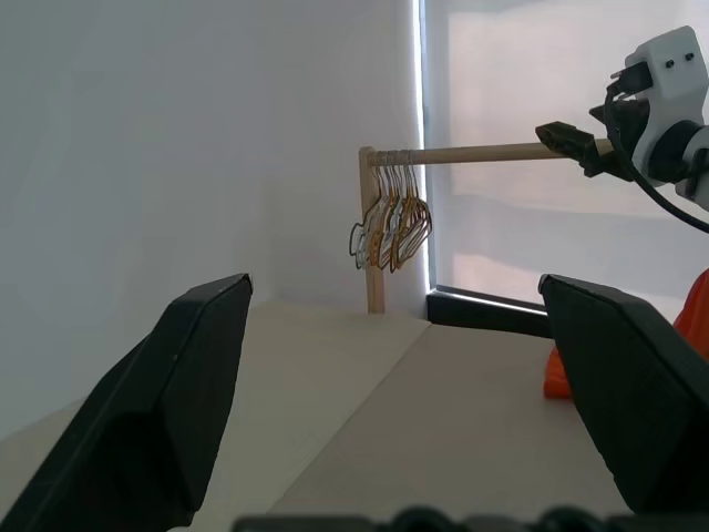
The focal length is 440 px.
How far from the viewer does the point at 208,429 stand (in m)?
0.074

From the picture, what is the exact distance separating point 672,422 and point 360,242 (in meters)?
0.765

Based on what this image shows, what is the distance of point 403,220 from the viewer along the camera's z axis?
0.841m

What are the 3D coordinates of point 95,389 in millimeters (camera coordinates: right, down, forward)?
(-38, 18, 63)

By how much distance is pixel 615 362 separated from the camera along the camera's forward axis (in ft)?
0.248

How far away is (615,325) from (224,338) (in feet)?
0.232

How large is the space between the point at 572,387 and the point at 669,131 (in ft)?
1.020

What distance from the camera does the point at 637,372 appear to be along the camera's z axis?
7.0cm

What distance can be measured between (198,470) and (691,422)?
0.075 metres

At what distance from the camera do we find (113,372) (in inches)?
2.53

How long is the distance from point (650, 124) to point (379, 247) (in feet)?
1.723

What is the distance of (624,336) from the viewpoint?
74 mm

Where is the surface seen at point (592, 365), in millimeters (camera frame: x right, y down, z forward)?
(45, 20, 83)

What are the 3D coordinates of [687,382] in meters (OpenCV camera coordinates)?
(0.047, 0.017, 0.062)

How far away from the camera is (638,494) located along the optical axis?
7.0 cm

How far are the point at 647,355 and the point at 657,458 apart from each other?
15 millimetres

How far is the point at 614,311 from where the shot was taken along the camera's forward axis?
7.7cm

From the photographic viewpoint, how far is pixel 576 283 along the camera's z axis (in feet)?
0.306
